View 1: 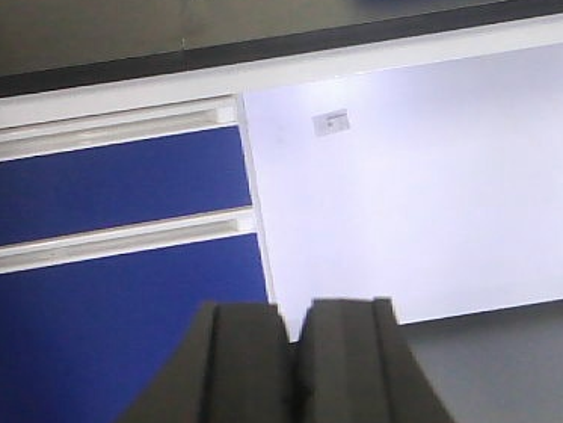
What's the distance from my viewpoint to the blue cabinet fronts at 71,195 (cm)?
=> 85.7 centimetres
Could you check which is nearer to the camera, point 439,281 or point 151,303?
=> point 151,303
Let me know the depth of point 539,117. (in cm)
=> 124.0 centimetres
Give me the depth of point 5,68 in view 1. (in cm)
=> 79.4 centimetres
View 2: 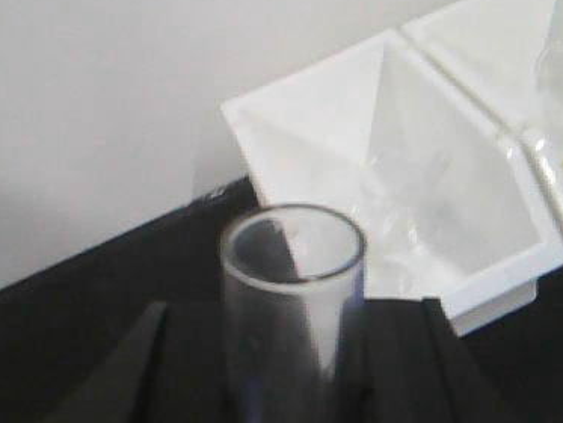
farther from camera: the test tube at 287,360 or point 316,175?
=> point 316,175
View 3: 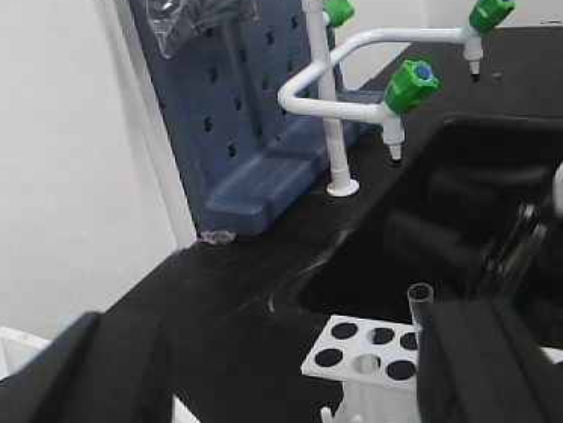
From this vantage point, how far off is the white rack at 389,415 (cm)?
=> 58.0 centimetres
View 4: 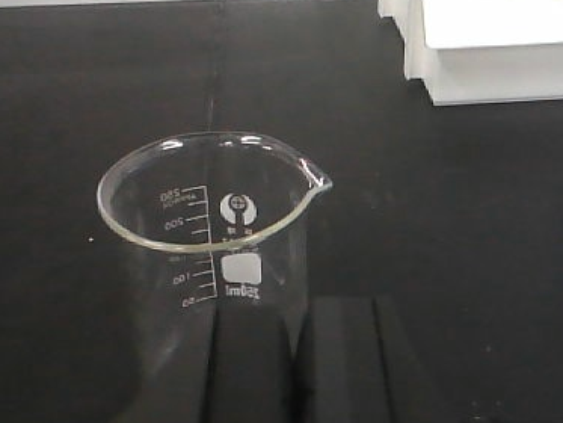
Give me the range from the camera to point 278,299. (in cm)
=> 27.3 centimetres
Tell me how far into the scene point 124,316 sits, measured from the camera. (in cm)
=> 35.4 centimetres
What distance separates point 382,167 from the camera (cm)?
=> 45.5 centimetres
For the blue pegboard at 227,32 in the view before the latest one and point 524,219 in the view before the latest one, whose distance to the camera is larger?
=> the blue pegboard at 227,32 in the view before the latest one
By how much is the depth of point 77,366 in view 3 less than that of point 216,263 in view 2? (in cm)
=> 52.0 centimetres
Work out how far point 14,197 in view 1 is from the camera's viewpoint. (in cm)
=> 85.1 centimetres
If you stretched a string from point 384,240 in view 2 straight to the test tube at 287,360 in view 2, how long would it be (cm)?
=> 45.2 centimetres
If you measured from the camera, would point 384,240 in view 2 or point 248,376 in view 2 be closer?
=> point 248,376 in view 2
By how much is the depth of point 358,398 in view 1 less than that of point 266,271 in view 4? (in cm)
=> 16.7 centimetres
